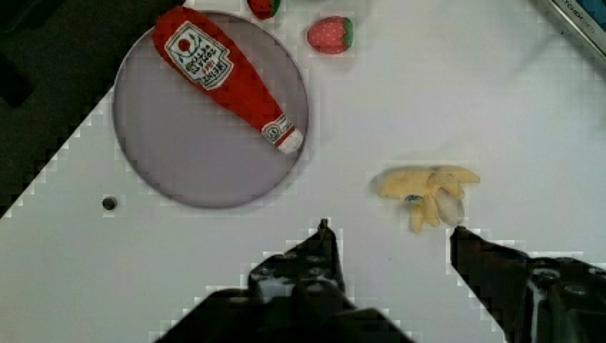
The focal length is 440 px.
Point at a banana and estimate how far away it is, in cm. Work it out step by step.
Pixel: (428, 189)
Edges: (426, 166), (426, 223)
Size in pixels = 223 - 166 = 57 px
Real size ≈ 7.7 cm
Depth = focal length · real size / size in pixels = 440 · 7.7 / 57 = 59.4 cm
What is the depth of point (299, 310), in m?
0.102
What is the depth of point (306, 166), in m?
0.595
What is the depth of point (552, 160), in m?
0.611
